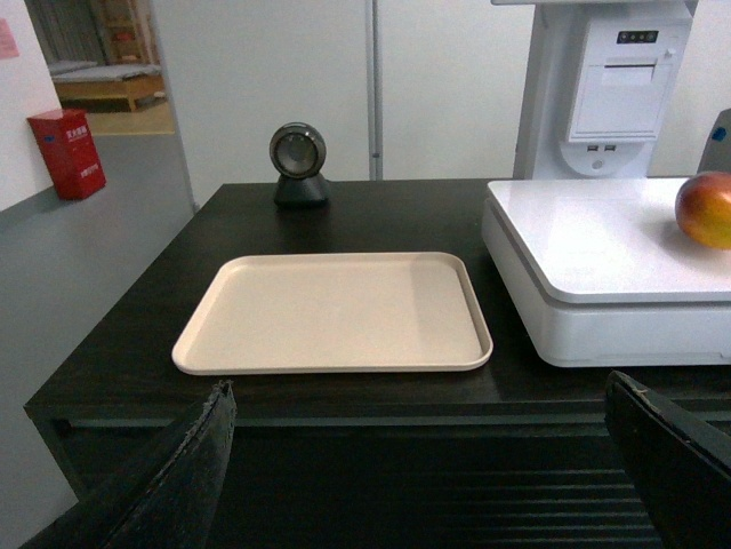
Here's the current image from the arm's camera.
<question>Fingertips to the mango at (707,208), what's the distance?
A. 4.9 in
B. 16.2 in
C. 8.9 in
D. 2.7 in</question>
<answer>B.</answer>
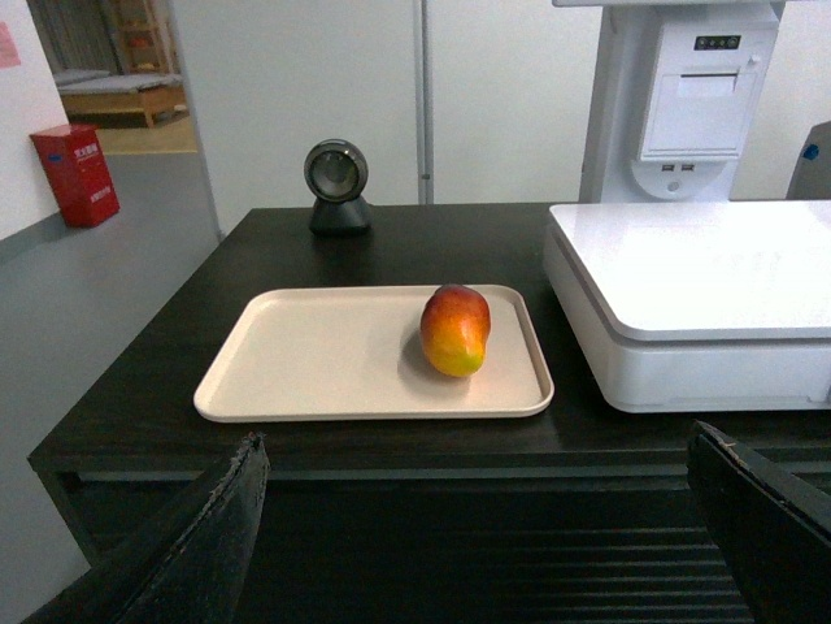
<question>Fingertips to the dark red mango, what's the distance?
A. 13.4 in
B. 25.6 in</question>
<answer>A.</answer>
